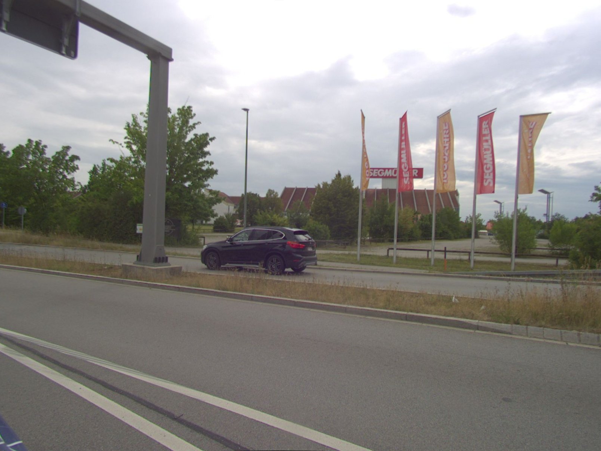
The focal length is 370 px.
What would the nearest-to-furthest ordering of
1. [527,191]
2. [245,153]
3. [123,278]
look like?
[123,278] → [527,191] → [245,153]

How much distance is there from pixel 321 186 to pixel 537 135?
2957 centimetres

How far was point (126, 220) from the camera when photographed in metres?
26.0

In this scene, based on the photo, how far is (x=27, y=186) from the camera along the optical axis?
3187 cm

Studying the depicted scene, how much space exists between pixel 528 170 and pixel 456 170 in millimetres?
3490

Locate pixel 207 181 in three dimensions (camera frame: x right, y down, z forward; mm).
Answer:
(-7521, -3428, 29931)

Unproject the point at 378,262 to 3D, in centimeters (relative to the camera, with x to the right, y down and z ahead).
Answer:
(416, 190, 2028)

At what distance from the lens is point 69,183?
37997 millimetres

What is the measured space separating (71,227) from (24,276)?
21.4 m

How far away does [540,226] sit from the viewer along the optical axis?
32380mm

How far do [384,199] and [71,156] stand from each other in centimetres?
4837

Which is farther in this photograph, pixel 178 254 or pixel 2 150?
pixel 2 150

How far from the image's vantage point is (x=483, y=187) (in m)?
20.1

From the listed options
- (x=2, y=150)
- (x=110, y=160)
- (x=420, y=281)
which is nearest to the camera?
(x=420, y=281)

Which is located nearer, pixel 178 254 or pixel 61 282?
pixel 61 282

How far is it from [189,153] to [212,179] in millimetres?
4285

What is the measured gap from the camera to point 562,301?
5934 millimetres

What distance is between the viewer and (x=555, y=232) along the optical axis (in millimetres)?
34241

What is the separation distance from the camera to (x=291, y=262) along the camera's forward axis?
12024mm

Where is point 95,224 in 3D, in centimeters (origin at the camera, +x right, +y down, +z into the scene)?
(-1569, -4, 2791)

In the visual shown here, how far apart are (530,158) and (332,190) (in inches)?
1066

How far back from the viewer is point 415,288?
373 inches

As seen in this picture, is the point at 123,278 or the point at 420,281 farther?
the point at 420,281
